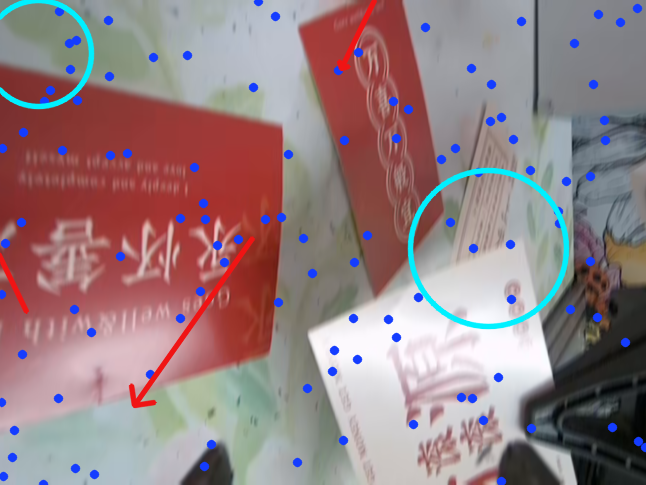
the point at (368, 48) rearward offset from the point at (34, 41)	0.112 m.
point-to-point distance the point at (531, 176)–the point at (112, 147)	0.411 m.
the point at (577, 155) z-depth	0.631 m.
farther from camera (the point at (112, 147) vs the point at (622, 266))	The point at (622, 266).
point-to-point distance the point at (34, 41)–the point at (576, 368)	0.231 m.
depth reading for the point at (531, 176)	0.466 m.
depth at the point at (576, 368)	0.214 m.
